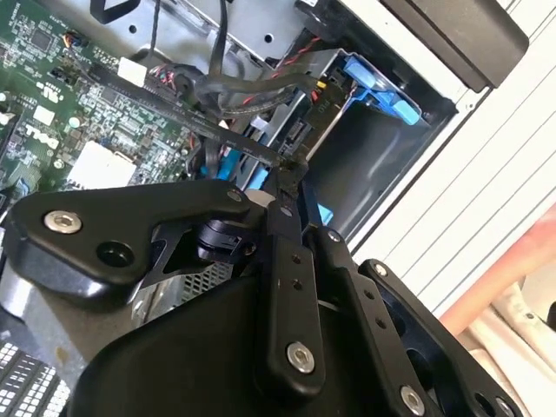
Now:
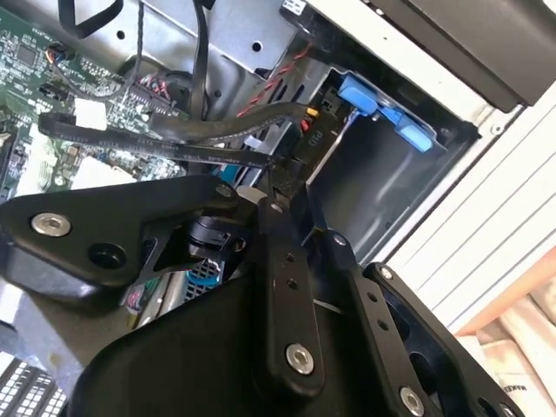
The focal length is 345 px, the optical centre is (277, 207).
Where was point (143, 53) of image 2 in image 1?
[154, 45]
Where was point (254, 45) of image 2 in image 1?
[266, 37]
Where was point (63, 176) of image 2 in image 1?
[63, 160]
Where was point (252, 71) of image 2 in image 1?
[263, 60]
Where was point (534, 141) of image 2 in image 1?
[493, 149]
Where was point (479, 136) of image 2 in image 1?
[457, 111]
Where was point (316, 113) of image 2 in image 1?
[325, 86]
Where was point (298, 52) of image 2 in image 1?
[303, 46]
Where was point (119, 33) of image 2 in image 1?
[131, 27]
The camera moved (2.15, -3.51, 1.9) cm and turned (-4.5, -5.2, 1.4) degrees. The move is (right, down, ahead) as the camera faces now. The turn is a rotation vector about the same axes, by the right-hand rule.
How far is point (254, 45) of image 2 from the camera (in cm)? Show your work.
In image 1: (266, 37)
Lens distortion: small
Without the rotation = (266, 37) rotated by (4.5, 5.2, -1.4) degrees = (293, 2)
Parallax in y = 2 - 45 = -43 px
Pixels from centre = 2 - 207 = -205 px
Depth = (focal length · move down - pixels from centre · move ahead) / parallax = (345 · (-3.51) - (-205) · 1.9) / (-43) = (-1210.95 - (-389.5)) / (-43) = -821.45 / (-43) = 19.1 cm
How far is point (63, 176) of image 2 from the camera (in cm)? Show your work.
In image 1: (63, 160)
Lens distortion: small
Without the rotation = (63, 160) rotated by (4.5, 5.2, -1.4) degrees = (100, 140)
Parallax in x = 100 - 63 = 37 px
Pixels from centre = 100 - 277 = -177 px
Depth = (focal length · move right - pixels from centre · move ahead) / parallax = (345 · 2.15 - (-177) · 1.9) / 37 = (741.75 - (-336.3)) / 37 = 1078.05 / 37 = 29.1 cm
